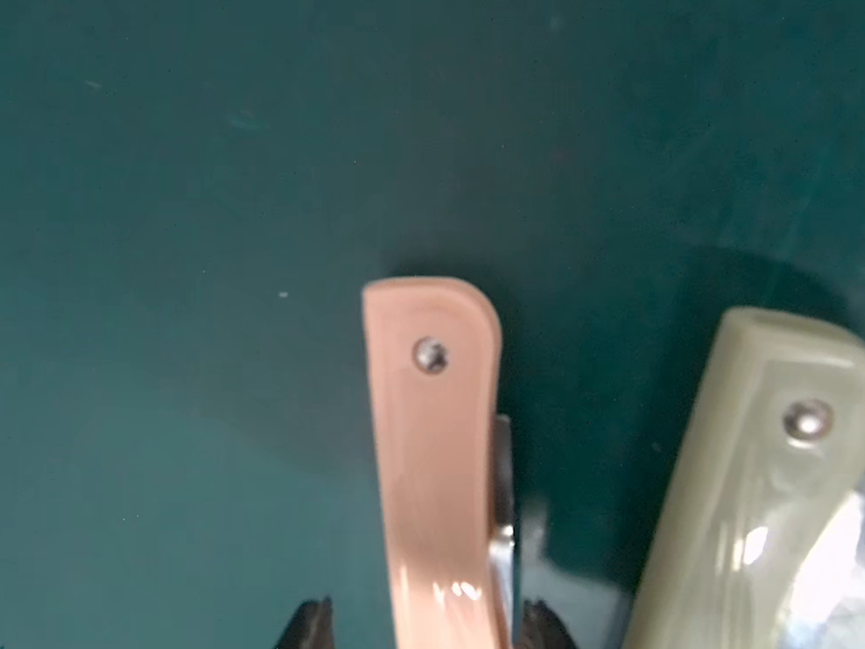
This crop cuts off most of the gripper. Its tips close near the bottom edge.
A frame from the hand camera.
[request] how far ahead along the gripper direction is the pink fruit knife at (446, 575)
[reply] 0.7 centimeters
